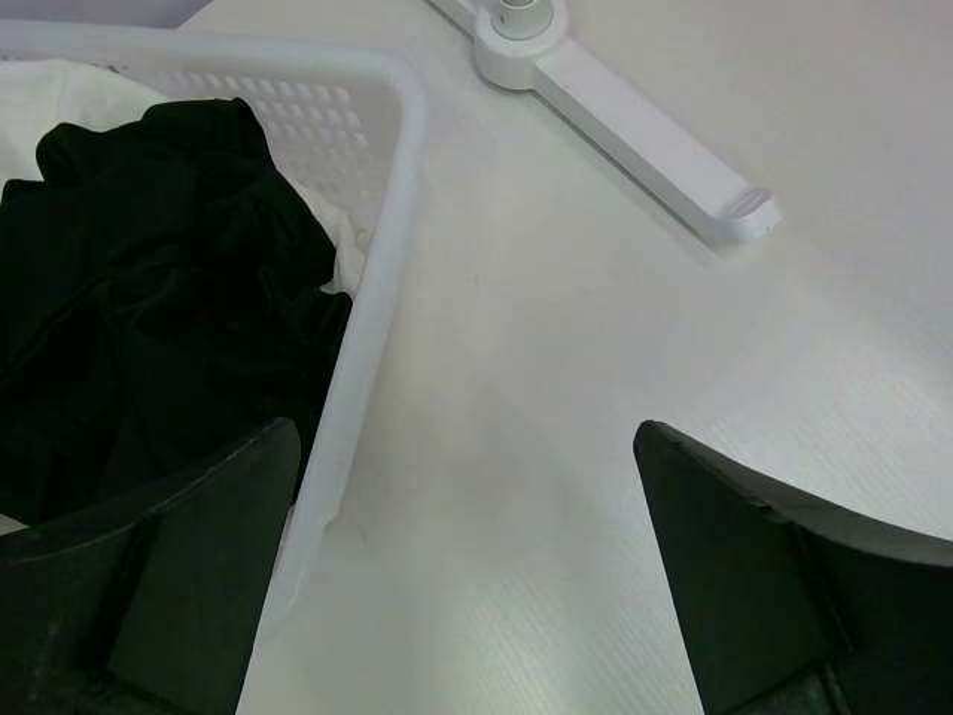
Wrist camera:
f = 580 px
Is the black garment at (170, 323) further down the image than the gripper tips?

No.

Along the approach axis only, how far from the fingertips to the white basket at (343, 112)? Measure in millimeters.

197 millimeters.

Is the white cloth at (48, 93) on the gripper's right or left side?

Left.

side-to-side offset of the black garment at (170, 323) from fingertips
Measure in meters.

Left: 0.118 meters.

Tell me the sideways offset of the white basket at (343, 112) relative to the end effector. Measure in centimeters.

Left: 6.7 centimeters.

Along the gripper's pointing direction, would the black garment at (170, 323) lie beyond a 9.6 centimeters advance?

No.

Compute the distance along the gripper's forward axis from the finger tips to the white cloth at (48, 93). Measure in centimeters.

21.7 centimeters.

